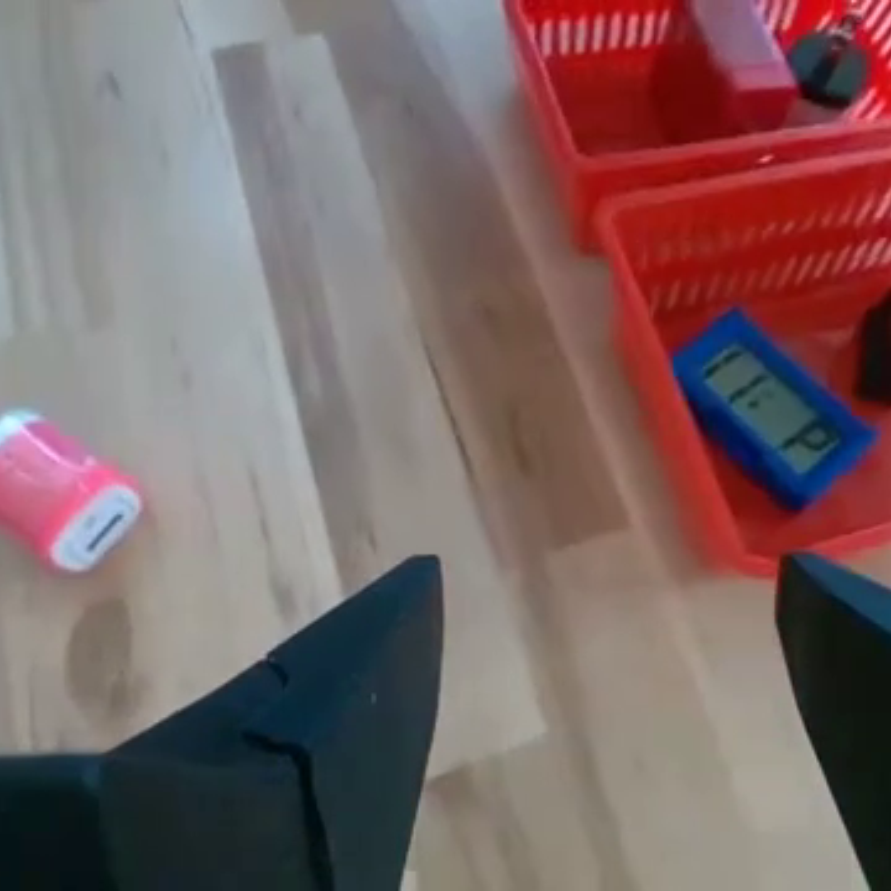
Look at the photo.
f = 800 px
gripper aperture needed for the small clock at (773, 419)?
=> 3.6 cm
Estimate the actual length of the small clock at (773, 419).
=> 6.2 cm
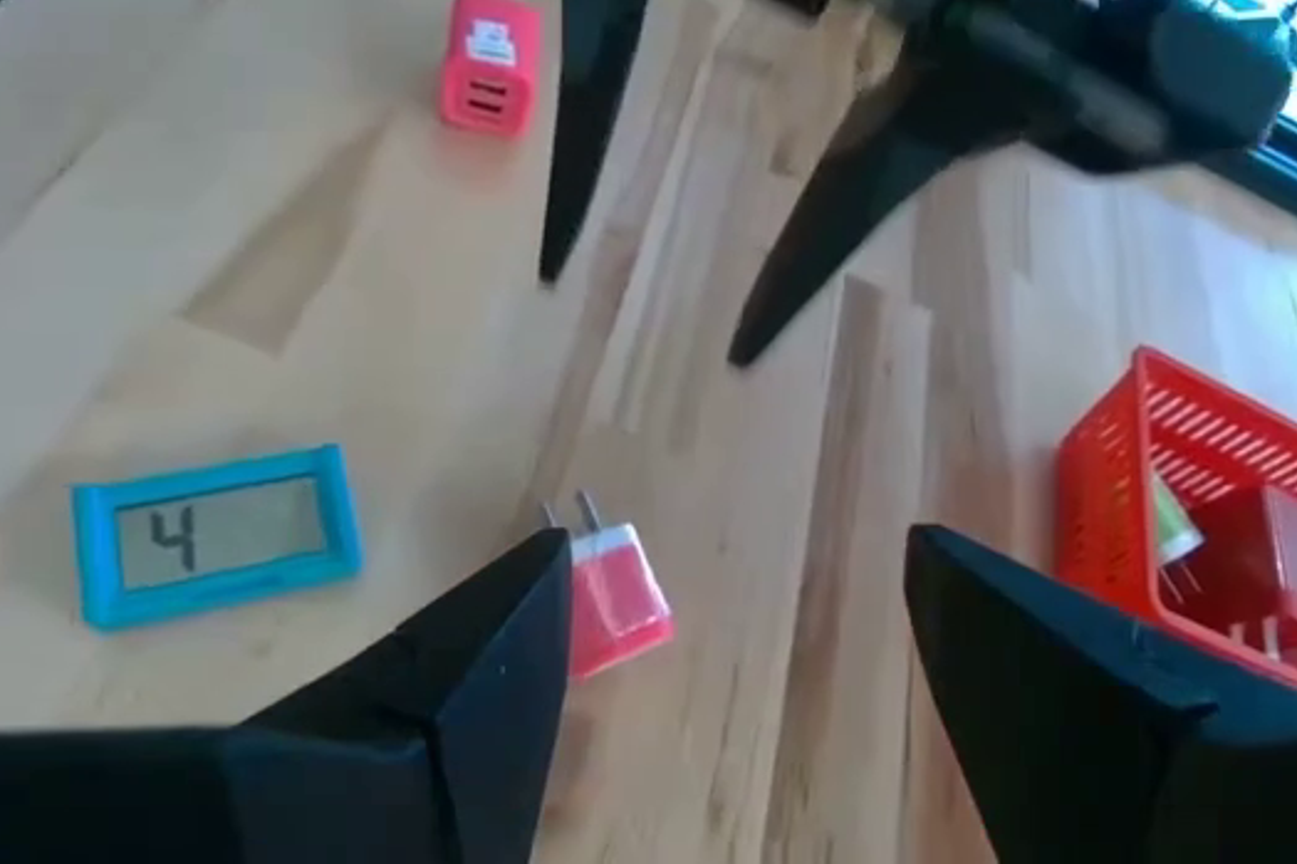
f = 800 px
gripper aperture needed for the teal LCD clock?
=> 3.6 cm
